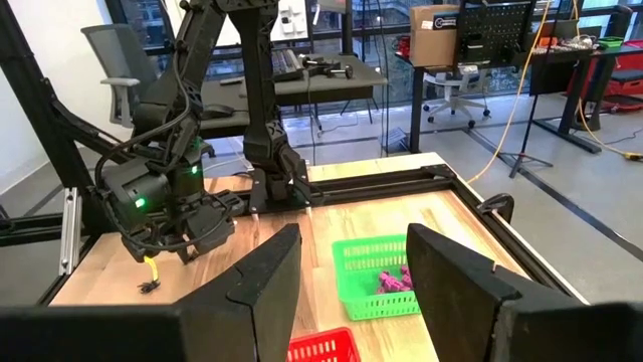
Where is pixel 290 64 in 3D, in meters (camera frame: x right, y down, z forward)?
(-0.130, -0.405, 1.139)

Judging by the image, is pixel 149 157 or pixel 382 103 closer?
pixel 149 157

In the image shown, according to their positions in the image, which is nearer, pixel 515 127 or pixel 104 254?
pixel 104 254

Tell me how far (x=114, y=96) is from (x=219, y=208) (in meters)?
2.40

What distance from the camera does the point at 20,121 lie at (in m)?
2.70

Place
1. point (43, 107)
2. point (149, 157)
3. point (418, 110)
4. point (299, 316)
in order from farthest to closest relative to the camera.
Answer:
point (418, 110) > point (43, 107) > point (299, 316) > point (149, 157)

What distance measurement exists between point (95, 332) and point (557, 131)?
3.64 metres

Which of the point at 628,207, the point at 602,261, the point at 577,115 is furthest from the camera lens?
the point at 577,115

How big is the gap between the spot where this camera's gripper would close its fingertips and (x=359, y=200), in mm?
580

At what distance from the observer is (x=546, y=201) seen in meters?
2.07

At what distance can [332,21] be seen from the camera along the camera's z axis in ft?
10.45

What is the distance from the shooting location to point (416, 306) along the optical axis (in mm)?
425

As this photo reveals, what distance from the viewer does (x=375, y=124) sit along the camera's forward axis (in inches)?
133.85

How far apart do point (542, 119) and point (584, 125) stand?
0.38 m

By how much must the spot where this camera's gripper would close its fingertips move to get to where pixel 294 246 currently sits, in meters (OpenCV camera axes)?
(-0.020, 0.000, -0.020)

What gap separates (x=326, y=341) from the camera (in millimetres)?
359

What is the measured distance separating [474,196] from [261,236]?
16.61 inches

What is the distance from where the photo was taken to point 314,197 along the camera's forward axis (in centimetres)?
68.1

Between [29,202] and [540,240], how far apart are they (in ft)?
11.59

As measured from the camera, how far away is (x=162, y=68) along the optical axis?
10.441ft

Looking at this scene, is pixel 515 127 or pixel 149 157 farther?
pixel 515 127

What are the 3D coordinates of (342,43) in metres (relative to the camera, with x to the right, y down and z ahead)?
(0.061, -0.585, 1.388)

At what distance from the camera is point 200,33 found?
0.43m

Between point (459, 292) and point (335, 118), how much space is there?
11.881 ft

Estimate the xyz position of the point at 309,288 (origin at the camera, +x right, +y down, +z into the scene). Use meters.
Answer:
(-0.027, 0.162, 0.491)

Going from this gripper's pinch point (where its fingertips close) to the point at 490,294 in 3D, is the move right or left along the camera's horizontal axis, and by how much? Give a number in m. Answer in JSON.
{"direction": "right", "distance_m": 0.020}

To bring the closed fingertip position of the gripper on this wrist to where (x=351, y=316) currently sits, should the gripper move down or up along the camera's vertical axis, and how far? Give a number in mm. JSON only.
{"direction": "down", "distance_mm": 160}
